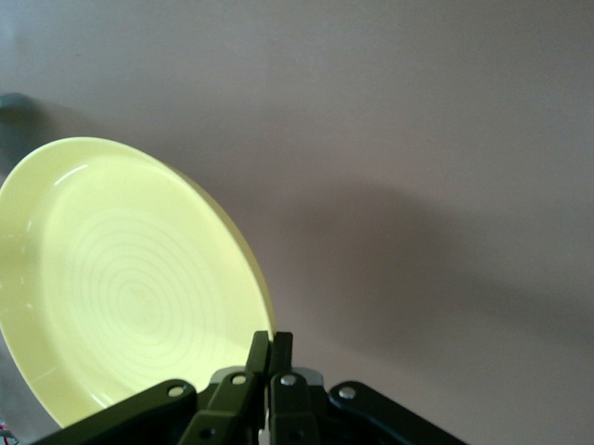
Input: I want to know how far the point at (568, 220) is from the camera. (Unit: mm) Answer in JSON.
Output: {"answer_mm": 311}
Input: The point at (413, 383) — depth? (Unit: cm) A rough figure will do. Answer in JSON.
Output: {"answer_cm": 42}
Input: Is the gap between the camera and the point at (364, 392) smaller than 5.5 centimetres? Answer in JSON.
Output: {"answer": false}
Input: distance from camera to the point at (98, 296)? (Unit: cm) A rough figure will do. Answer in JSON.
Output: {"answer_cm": 21}
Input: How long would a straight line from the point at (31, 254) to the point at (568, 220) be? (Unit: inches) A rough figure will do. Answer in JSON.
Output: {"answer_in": 16}
